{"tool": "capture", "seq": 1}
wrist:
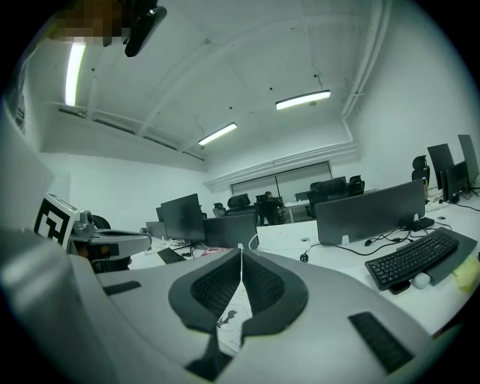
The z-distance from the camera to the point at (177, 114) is 2.35 metres.
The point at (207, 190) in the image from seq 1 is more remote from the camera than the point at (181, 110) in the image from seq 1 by 2.12 metres.
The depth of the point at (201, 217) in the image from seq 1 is 0.76 metres.
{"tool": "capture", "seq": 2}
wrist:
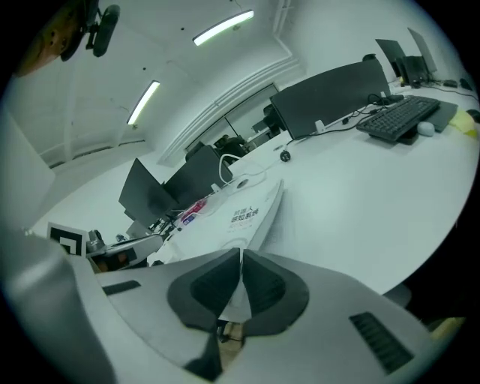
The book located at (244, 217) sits 0.29 metres from the camera.
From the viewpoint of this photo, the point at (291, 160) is 0.41 metres away.
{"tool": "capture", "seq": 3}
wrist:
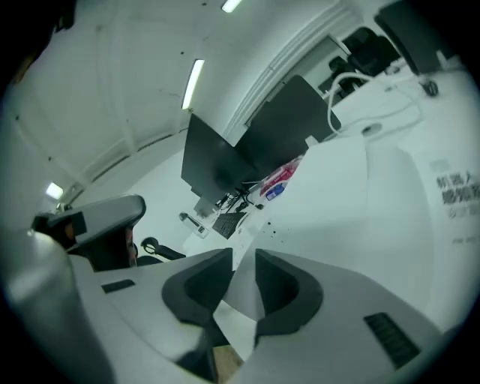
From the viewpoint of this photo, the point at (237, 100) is 2.78 metres away.
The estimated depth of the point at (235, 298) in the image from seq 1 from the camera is 0.32 metres.
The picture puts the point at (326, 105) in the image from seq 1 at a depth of 2.32 metres.
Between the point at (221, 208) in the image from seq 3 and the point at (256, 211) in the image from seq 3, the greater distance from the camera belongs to the point at (221, 208) in the image from seq 3.
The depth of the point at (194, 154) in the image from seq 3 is 0.57 metres.
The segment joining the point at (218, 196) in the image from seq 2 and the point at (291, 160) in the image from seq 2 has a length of 0.40 metres.
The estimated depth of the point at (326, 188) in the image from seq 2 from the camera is 0.21 metres.
